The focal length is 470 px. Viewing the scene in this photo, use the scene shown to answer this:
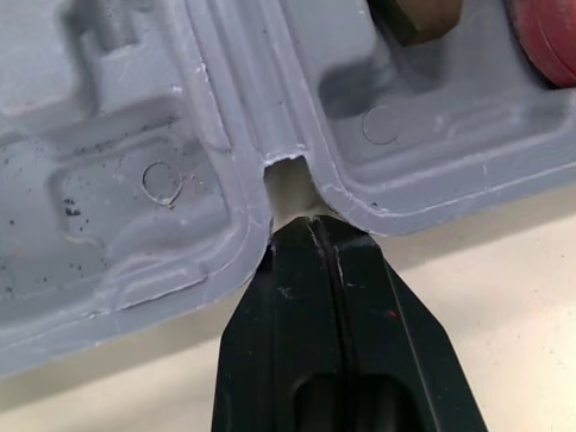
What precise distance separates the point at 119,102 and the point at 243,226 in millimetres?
30

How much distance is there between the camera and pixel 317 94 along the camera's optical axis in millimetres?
83

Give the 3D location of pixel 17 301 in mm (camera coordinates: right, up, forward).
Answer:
(-60, -19, 103)

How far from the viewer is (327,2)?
0.085 meters

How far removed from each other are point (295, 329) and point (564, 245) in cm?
8.5

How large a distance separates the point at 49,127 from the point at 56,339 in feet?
0.129

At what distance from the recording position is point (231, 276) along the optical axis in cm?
8.2

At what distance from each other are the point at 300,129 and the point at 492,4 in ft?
0.189

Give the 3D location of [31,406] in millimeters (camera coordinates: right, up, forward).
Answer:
(-62, -46, 113)

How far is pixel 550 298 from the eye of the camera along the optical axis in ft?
0.379

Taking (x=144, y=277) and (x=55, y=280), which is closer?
(x=144, y=277)

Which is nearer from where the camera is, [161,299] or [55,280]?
[161,299]

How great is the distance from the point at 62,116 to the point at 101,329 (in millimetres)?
39

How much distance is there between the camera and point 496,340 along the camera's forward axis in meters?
0.115

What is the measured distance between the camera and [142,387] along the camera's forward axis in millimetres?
112

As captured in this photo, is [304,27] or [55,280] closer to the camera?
[304,27]

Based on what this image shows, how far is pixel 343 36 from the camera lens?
3.37 inches

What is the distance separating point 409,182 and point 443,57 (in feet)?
0.105

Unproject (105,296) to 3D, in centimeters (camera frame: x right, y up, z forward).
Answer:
(-3.3, -1.5, 8.4)

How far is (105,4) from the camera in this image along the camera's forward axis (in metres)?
0.078

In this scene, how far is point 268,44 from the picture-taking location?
0.259 ft
